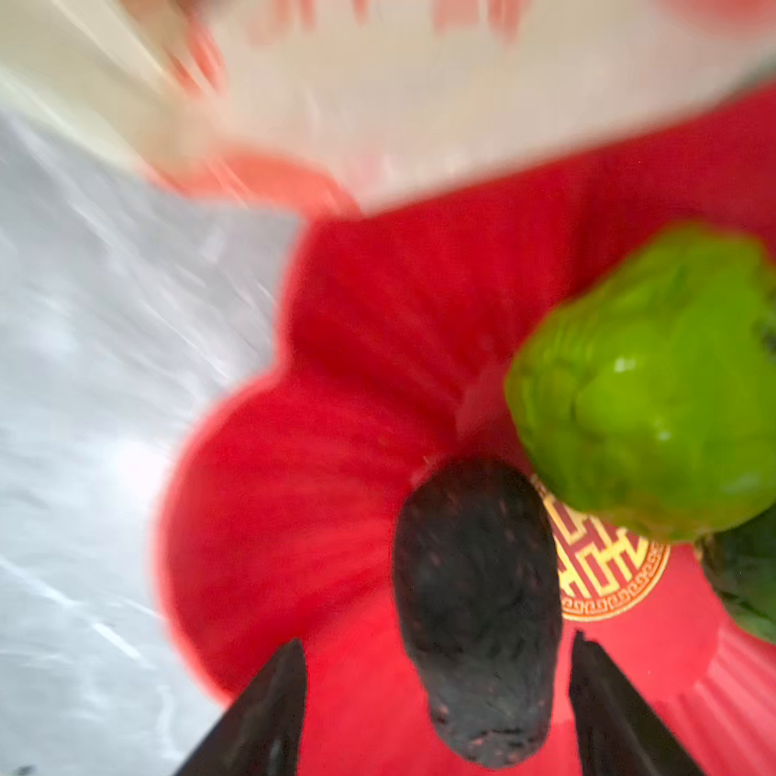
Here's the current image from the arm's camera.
[request] is the black speckled avocado seen at (476, 545) left or right of the gold emblem seen at (614, 565) in this picture?
[reply] Left.
[request] Is the gold emblem seen at (614, 565) farther from the camera or closer to it than the black speckled avocado seen at (476, 545)?
[reply] Farther.
[request] With an aperture of 0.9 in, is the gripper too narrow for the black speckled avocado seen at (476, 545)?
[reply] Yes.
